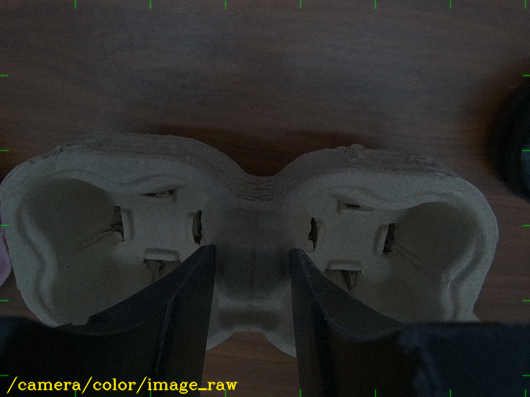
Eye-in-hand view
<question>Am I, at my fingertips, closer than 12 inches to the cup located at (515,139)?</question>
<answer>yes</answer>
